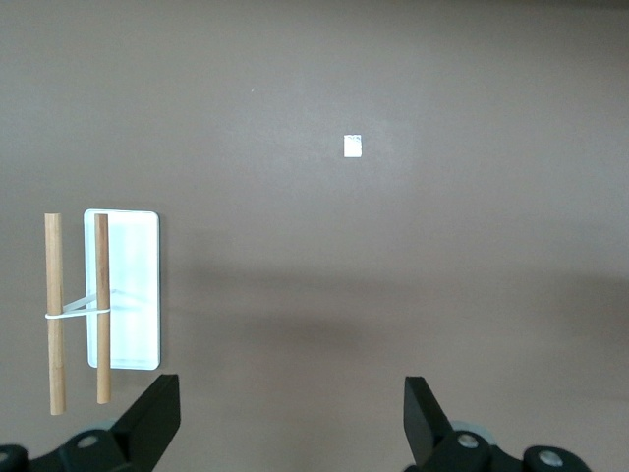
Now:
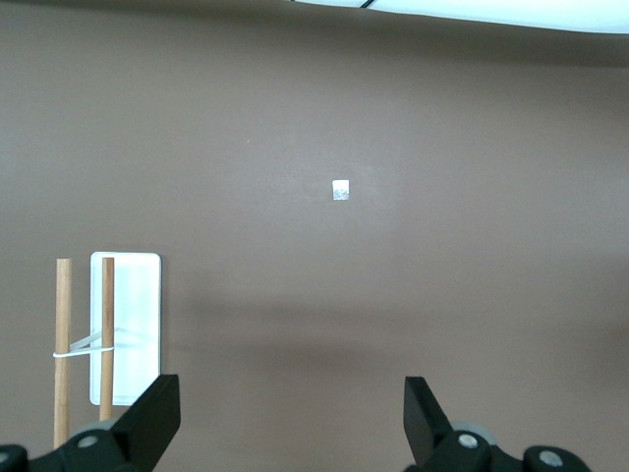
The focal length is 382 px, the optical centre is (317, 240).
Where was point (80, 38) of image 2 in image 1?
out of view
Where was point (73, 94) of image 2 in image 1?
[57, 33]
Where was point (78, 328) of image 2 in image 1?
[72, 289]
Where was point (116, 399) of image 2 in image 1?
[114, 362]
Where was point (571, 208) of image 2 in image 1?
[600, 171]
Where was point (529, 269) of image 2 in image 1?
[550, 236]
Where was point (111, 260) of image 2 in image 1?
[104, 216]
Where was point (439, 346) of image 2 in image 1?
[451, 314]
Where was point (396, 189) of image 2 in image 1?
[412, 146]
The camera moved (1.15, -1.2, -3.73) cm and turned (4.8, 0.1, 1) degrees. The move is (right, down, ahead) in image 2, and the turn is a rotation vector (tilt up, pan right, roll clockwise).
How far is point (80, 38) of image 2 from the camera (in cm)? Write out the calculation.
Same point in image 1: out of view, so can't triangulate
Estimated depth ≈ 58.5 cm
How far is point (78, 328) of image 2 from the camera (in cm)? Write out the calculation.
Same point in image 1: (72, 289)
Lens distortion: small
With the camera's turn undone = (72, 289) rotated by (-4.8, -0.1, -1) degrees = (69, 326)
Disparity in x = 69 - 78 = -9 px, too small to triangulate
Estimated depth ≈ 60.0 cm
